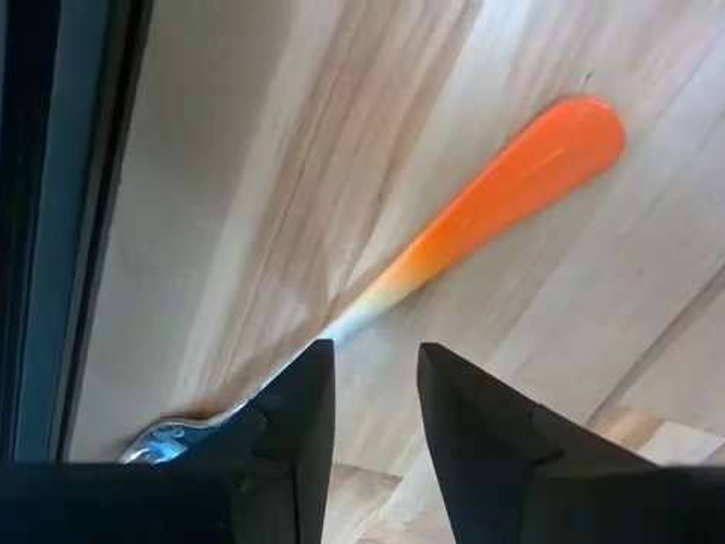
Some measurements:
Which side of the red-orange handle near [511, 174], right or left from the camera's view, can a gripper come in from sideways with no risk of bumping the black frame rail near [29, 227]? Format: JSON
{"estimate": "right"}
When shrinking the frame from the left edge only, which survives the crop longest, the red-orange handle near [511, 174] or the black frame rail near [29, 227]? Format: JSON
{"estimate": "the red-orange handle"}
